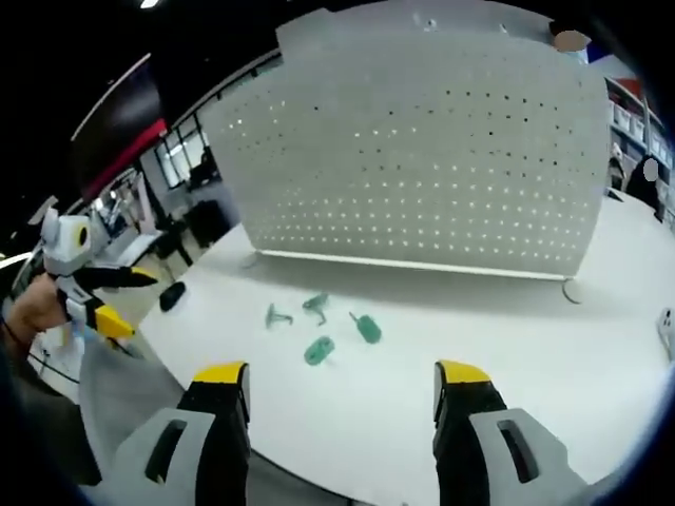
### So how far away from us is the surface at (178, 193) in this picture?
386.8 cm.

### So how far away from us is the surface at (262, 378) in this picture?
26.5 cm.

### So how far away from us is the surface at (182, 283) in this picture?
48.3 cm.

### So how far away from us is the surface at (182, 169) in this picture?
414.2 cm.

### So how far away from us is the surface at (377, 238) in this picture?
37.2 cm.

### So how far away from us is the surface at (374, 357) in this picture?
26.4 cm.

